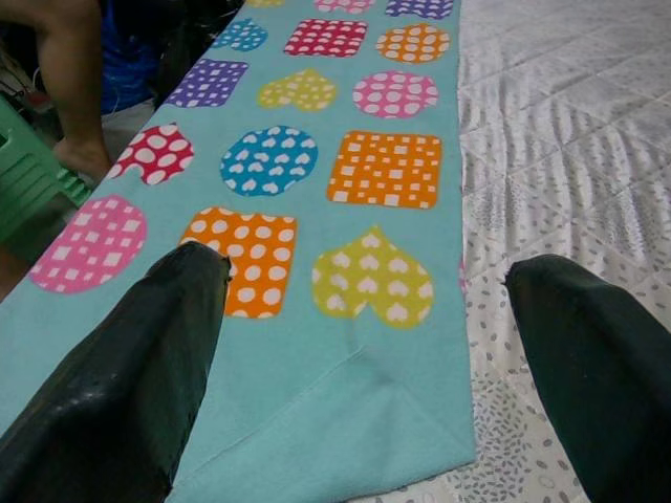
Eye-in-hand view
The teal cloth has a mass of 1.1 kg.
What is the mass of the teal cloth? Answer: 1.1 kg
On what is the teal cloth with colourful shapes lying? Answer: The teal cloth is lying on a white quilted surface with a small printed pattern.
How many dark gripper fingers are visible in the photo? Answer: Two gripper fingers.
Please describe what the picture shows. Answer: The picture shows a teal cloth printed with colourful patterned shapes spread over a pale quilted surface, with two dark gripper fingers in the foreground and part of a person's leg and a green plastic object at the left.
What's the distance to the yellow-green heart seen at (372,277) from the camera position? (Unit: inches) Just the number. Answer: 17.4
